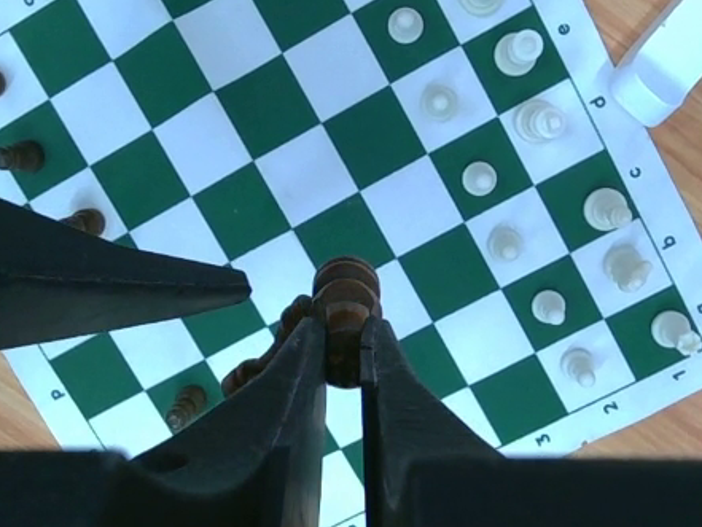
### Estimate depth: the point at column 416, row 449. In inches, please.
3.1 inches

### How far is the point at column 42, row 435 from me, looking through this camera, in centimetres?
37.0 centimetres

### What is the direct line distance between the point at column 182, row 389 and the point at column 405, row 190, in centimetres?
15.2 centimetres

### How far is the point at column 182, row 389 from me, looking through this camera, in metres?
0.355 metres

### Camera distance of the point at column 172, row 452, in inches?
3.0 inches

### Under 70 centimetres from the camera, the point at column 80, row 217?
Yes

